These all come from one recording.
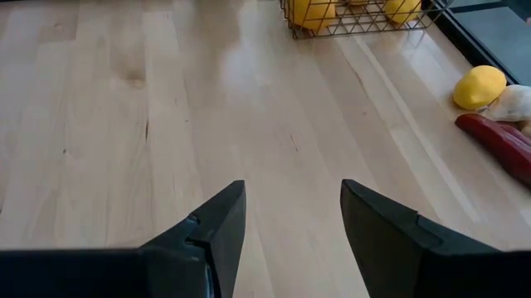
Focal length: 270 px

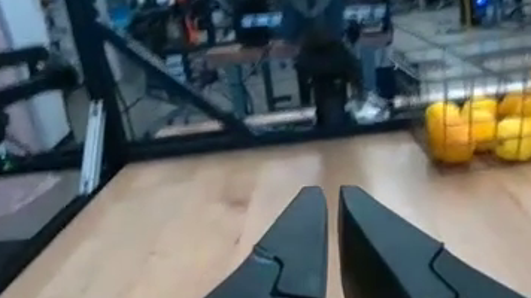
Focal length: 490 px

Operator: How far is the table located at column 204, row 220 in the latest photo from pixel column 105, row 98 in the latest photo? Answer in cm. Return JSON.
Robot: {"estimate_cm": 32.1}
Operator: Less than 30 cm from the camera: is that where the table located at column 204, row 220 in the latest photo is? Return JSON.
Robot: {"estimate": false}
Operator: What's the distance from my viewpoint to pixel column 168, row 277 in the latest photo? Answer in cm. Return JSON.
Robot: {"estimate_cm": 45.3}
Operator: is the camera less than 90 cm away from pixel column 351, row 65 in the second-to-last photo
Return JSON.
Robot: {"estimate": true}
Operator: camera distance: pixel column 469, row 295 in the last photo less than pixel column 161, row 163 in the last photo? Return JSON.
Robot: {"estimate": true}
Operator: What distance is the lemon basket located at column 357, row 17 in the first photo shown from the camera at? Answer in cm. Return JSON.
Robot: {"estimate_cm": 45.1}
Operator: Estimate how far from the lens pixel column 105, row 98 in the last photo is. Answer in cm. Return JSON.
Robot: {"estimate_cm": 76.3}
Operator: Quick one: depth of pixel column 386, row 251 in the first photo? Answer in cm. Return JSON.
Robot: {"estimate_cm": 7.1}
